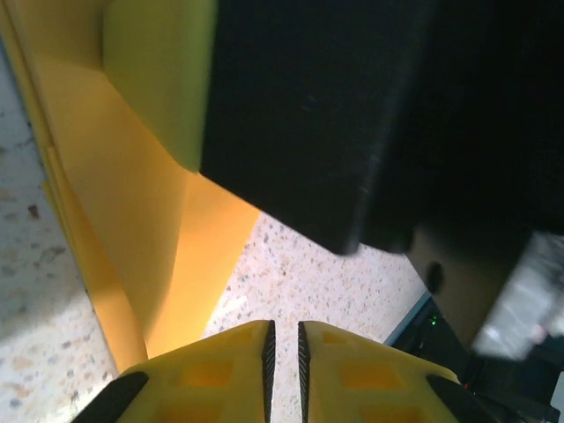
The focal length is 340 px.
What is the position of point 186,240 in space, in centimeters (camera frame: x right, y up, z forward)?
(-3.2, -1.0, 11.5)

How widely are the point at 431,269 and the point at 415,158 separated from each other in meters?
0.02

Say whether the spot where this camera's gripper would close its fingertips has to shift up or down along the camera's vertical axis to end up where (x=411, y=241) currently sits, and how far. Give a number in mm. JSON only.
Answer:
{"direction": "up", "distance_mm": 27}

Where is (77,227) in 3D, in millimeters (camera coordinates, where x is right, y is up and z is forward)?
(-52, -4, 87)

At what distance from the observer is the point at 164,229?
0.348 ft

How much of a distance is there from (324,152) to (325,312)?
0.18 metres

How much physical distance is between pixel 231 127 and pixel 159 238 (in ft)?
0.20

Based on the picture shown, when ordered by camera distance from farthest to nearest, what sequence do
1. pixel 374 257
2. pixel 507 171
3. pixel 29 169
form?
1. pixel 374 257
2. pixel 29 169
3. pixel 507 171

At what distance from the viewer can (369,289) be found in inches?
10.39

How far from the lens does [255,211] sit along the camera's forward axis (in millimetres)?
136

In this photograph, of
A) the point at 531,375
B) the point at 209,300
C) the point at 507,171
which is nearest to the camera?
the point at 507,171

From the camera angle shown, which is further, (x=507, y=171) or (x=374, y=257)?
(x=374, y=257)

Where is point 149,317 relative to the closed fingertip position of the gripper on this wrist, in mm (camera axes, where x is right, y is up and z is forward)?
(-45, -1, 21)

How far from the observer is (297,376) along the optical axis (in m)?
0.21

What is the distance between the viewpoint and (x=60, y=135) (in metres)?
0.08

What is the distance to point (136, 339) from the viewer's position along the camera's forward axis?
11.2 centimetres

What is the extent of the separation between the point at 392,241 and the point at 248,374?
1.52 inches

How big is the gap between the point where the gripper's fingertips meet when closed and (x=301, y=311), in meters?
0.10

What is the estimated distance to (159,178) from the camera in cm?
9.9

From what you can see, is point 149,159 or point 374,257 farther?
point 374,257

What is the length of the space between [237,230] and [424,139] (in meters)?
0.08

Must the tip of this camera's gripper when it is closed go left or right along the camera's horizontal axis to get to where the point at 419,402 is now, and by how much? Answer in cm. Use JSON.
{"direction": "right", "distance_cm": 2.1}

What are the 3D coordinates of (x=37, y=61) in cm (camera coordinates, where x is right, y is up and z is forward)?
(-5.1, 3.1, 7.1)

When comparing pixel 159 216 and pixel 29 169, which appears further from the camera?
pixel 159 216

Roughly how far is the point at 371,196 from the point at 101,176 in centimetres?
6.8

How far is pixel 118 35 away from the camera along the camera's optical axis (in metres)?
0.07

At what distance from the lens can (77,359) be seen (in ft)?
0.33
